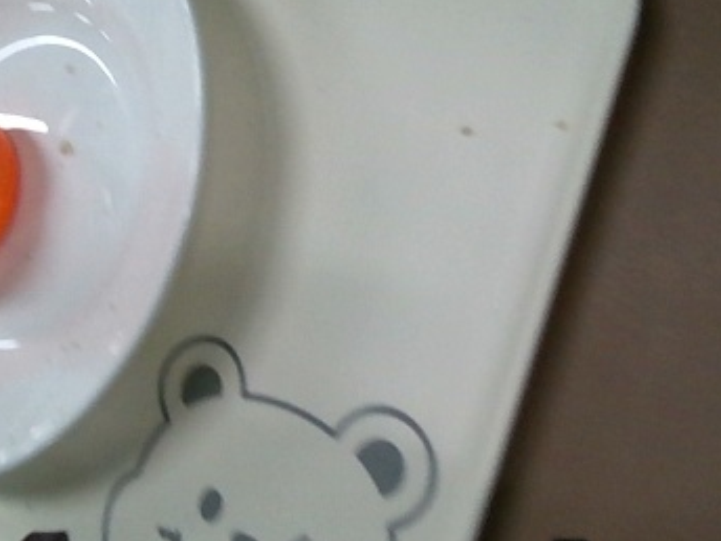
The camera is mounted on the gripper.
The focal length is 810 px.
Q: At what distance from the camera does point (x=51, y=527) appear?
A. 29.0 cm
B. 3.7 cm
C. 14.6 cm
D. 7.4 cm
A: A. 29.0 cm
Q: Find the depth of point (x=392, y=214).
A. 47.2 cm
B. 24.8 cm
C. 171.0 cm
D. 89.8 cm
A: B. 24.8 cm
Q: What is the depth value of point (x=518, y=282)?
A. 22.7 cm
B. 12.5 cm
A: A. 22.7 cm
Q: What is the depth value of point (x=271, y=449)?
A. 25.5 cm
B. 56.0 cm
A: A. 25.5 cm
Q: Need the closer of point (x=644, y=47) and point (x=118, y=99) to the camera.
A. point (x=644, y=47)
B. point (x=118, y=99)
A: A. point (x=644, y=47)
